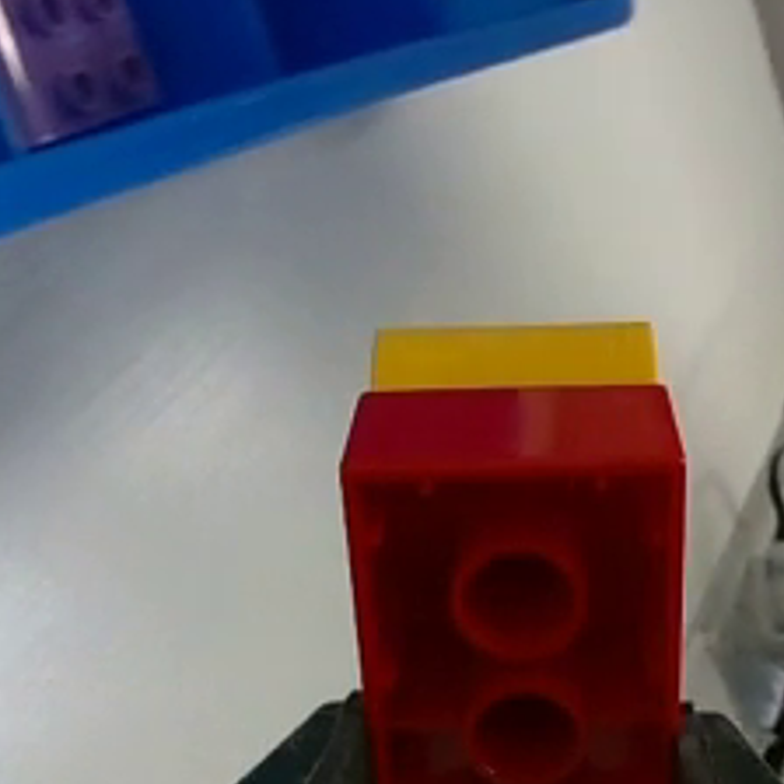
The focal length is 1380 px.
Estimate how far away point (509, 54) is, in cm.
38.3
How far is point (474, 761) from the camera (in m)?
0.139
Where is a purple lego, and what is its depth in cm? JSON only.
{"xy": [64, 50], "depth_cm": 29.3}
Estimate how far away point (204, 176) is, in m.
0.386
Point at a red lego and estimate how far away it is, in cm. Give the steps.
Location: (516, 512)
Edge pixels: (364, 685), (676, 675)
Size in the image = sqrt((676 - 364)^2 + (685 - 675)^2) = 312 px
Actual size ≈ 3.1 cm
Distance from the camera = focal length * actual size / size in the image = 1380 * 3.1 / 312 = 13.7 cm
